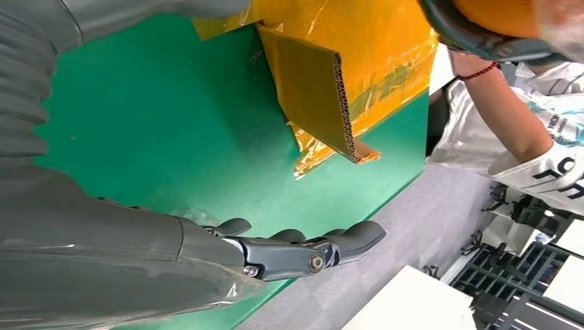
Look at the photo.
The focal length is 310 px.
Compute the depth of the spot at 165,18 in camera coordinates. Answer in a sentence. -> The picture puts the spot at 165,18 at a depth of 9.0 inches.
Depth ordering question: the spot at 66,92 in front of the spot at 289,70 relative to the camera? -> Yes
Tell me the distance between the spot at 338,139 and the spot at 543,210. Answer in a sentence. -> The segment joining the spot at 338,139 and the spot at 543,210 has a length of 102.5 inches.
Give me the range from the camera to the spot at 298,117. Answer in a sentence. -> The distance from the camera to the spot at 298,117 comes out to 11.7 inches.
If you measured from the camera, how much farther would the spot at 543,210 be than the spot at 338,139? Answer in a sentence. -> Taking the spot at 338,139 as the reference, the spot at 543,210 is farther away by 75.1 inches.
